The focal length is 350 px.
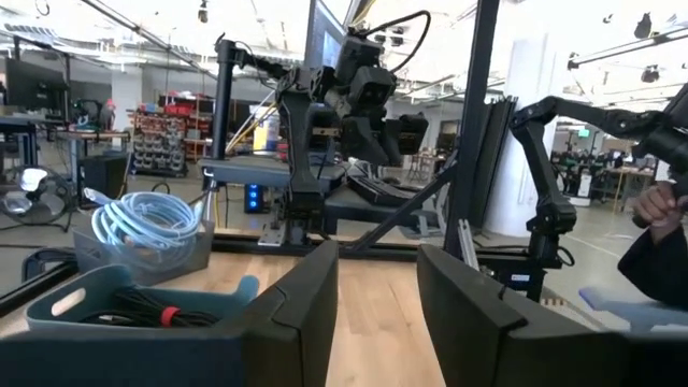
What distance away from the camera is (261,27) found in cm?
441.1

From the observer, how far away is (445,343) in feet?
0.272

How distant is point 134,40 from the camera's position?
4.397m

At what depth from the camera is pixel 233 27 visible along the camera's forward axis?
173.54 inches

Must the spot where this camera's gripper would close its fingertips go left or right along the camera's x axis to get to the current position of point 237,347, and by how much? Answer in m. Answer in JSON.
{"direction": "left", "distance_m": 0.021}

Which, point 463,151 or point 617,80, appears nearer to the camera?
point 463,151

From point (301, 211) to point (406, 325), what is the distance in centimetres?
35.0

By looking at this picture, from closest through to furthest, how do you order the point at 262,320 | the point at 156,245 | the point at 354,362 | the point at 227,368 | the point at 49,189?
1. the point at 227,368
2. the point at 262,320
3. the point at 354,362
4. the point at 156,245
5. the point at 49,189

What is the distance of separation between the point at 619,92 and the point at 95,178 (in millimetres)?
5914

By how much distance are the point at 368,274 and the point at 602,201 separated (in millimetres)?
4938

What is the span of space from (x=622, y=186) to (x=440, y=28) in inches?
116.76

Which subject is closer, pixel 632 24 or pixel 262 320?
pixel 262 320

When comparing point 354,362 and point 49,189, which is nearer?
point 354,362

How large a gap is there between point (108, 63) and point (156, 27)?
0.759m

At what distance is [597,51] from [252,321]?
4.990 metres

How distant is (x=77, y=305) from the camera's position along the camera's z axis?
378 mm

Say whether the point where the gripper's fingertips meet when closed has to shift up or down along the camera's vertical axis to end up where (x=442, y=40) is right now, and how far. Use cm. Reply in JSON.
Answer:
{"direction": "up", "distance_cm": 190.5}

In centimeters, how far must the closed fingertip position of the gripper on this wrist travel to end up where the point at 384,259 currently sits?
56.6

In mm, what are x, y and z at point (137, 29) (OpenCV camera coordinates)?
(-2647, -2115, 4343)

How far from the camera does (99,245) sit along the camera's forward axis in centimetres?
52.6

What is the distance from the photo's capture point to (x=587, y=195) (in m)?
4.412

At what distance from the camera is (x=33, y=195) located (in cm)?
321.2

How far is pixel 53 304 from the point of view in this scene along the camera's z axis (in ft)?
1.148

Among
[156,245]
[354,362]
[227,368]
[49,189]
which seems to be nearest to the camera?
[227,368]

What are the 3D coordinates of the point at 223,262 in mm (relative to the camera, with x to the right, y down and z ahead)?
(-215, 113, 601)

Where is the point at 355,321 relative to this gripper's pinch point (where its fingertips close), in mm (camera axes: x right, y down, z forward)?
(0, 142, 340)

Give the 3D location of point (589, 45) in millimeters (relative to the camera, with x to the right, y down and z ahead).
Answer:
(2688, -1682, 3819)
